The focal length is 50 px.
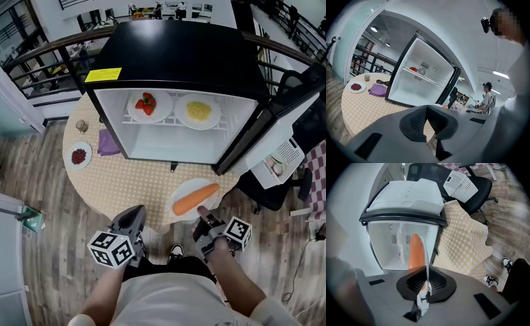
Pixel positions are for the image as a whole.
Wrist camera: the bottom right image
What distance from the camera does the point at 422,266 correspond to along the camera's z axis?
10.1cm

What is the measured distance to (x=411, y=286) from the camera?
0.184 feet

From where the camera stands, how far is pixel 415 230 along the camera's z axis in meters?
0.42

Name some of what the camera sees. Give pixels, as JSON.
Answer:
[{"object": "plate", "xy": [426, 258]}, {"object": "carrot", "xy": [414, 250]}]

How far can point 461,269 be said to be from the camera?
0.503 feet

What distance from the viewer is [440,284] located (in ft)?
0.22

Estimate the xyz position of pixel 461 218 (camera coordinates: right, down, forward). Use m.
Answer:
(0.137, -0.102, 0.159)

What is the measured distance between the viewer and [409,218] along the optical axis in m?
0.17

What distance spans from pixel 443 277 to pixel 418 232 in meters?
0.42

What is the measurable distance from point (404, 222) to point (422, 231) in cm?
25.2

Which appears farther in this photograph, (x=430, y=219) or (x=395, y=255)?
(x=395, y=255)

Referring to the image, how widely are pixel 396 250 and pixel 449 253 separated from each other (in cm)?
50.3

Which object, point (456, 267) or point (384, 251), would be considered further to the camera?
point (384, 251)

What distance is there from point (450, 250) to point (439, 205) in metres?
0.21

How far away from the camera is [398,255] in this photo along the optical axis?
470 millimetres

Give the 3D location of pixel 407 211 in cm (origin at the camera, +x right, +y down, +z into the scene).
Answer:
(-7.7, -12.1, 15.7)

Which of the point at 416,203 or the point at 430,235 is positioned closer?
the point at 416,203

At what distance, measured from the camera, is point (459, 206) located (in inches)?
8.85
